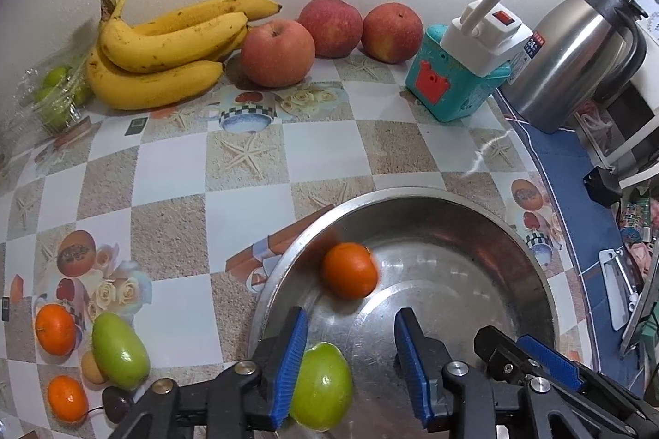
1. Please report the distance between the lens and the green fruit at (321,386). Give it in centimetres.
That's 13.8 cm.
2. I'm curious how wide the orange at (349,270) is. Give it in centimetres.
Somewhere near 3.4 cm.
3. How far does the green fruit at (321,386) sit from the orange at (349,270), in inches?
Estimated: 2.7 in.
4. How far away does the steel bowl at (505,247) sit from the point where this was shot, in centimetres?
About 20.2 cm from the camera.
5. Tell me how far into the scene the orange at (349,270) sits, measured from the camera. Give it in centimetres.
Looks like 16.8 cm.
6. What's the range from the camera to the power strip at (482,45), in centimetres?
Close to 16.2 cm.
